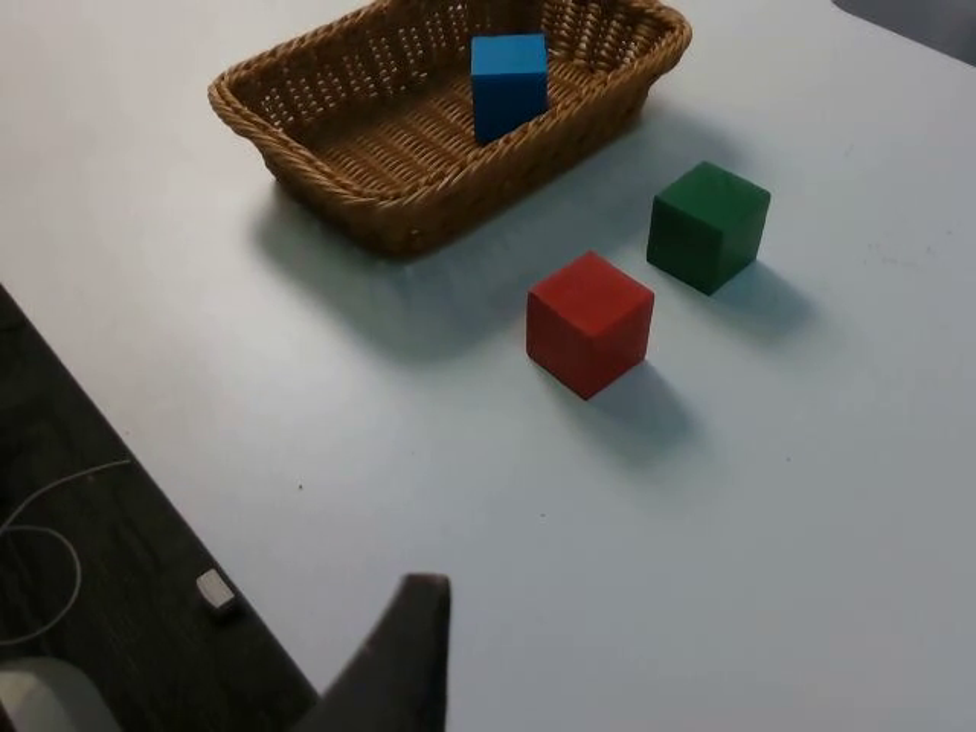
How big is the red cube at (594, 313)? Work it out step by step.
Physical size: about 6.8 cm
Edge pixels: (550, 372), (625, 274)
Size in pixels = sqrt((625 - 550)^2 + (372 - 274)^2) = 123 px
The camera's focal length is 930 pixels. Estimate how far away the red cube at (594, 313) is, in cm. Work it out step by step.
Distance from the camera = focal length * physical size / size in pixels = 930 * 6.8 / 123 = 51.4 cm
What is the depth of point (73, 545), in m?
1.32
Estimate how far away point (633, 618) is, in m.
0.42
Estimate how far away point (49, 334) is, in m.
0.55
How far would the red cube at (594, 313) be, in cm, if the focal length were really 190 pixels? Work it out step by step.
Distance from the camera = focal length * physical size / size in pixels = 190 * 6.8 / 123 = 10.5 cm
